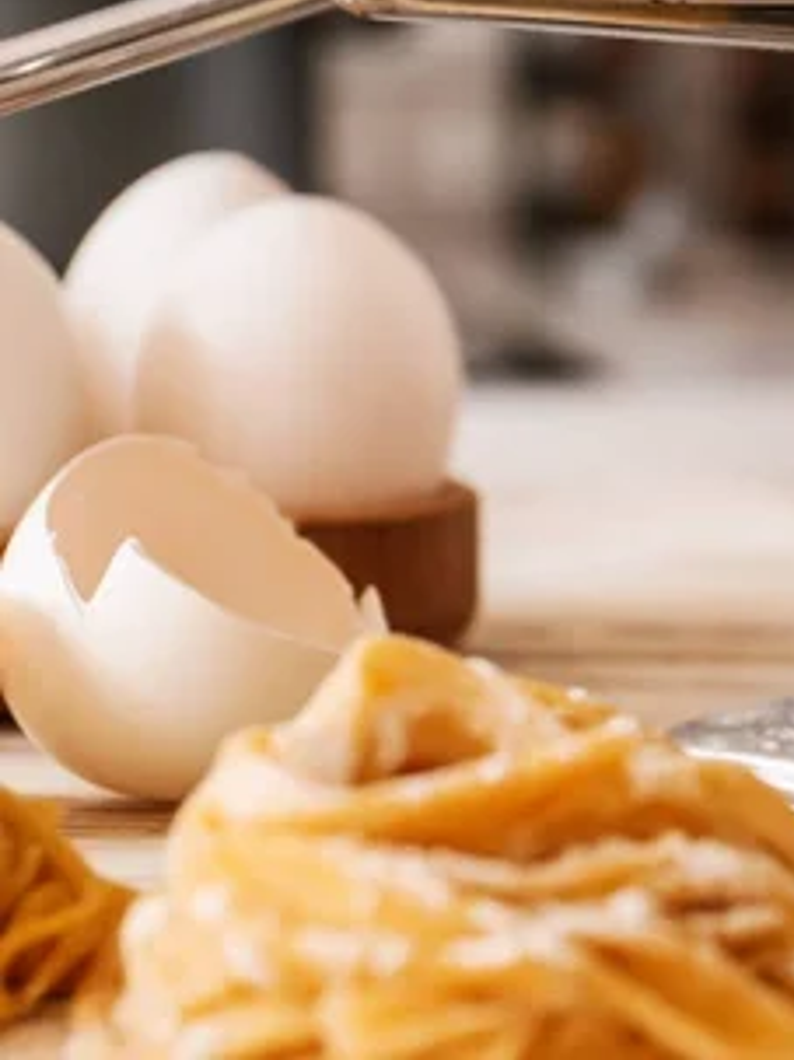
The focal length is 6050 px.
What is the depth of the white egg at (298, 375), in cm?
74.7
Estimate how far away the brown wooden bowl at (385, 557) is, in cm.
75.0
